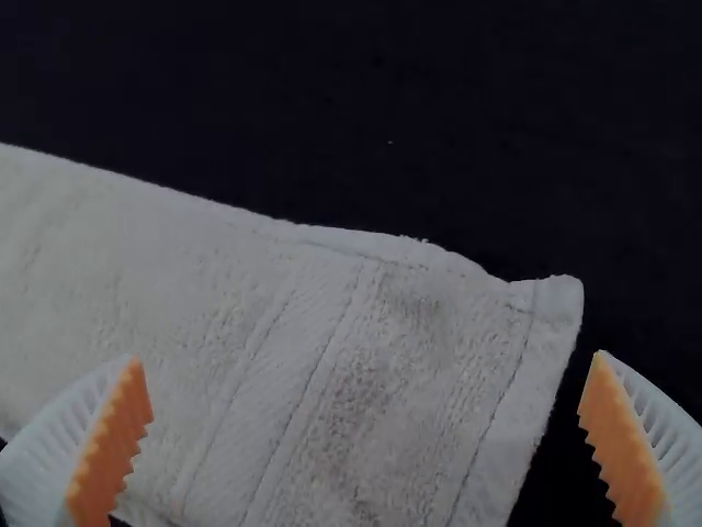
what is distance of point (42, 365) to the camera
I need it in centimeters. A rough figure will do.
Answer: approximately 20 centimeters
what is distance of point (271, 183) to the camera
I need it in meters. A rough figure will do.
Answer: approximately 0.22 meters
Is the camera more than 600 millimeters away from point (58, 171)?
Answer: no
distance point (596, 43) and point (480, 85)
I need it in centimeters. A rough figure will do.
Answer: approximately 6 centimeters
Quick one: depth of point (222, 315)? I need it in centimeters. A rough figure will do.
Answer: approximately 19 centimeters
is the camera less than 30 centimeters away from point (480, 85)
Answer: yes
